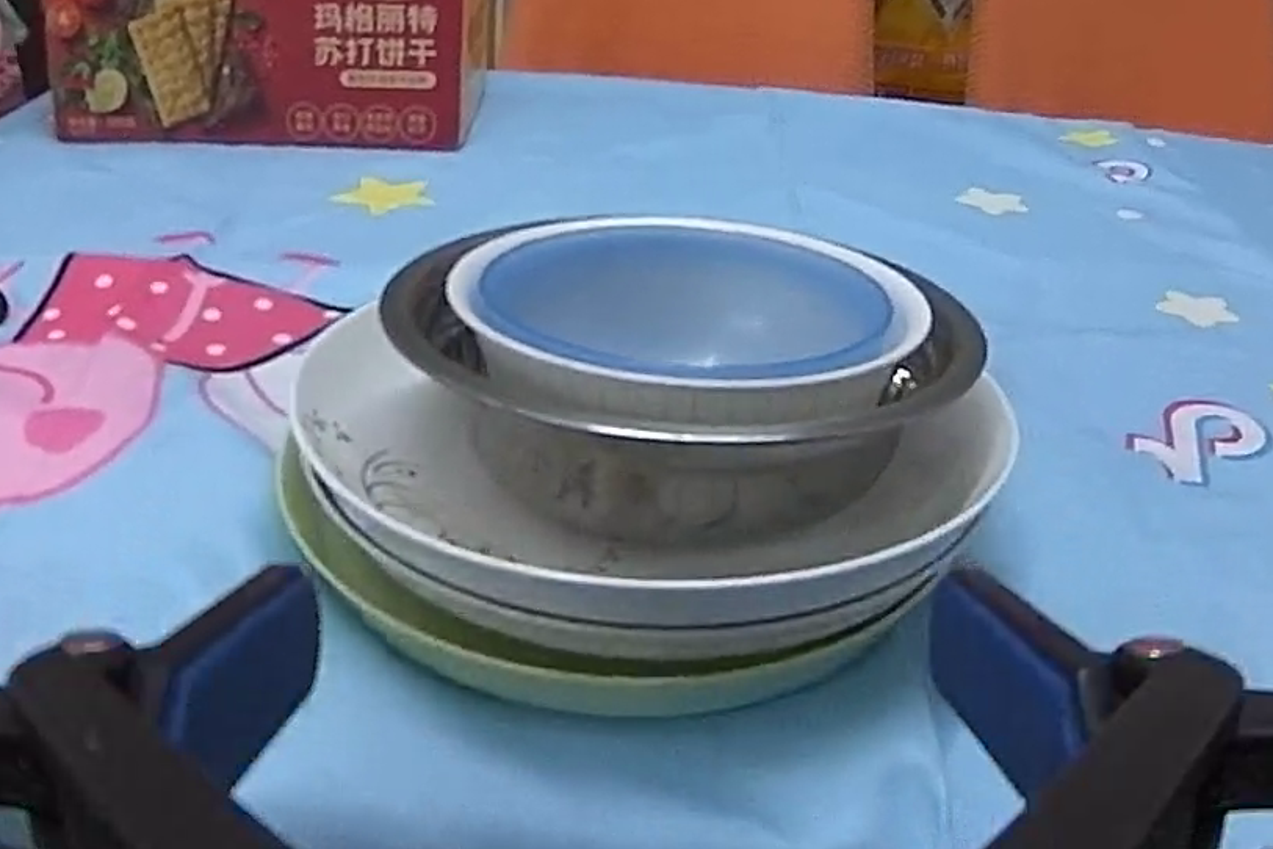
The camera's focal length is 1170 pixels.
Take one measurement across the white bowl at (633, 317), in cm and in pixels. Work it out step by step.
Actual size ~ 10.9 cm
Edge pixels: (448, 301), (924, 338)
Apparent size = sqrt((924 - 448)**2 + (338 - 301)**2) = 477 px
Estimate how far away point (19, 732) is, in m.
0.08
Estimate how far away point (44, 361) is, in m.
0.36
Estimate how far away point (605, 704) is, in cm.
23.2
